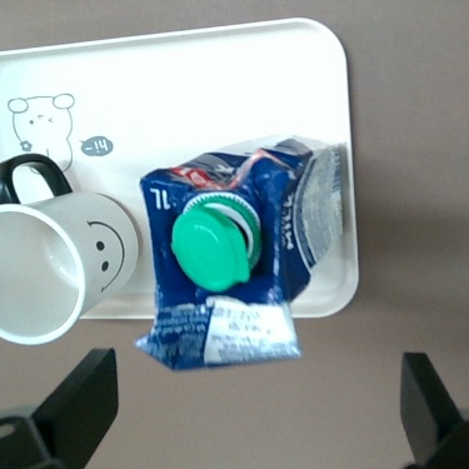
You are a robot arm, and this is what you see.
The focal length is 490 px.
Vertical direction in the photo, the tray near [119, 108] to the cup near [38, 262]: down.
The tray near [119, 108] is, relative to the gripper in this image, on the left.
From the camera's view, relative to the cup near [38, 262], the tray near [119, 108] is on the right.
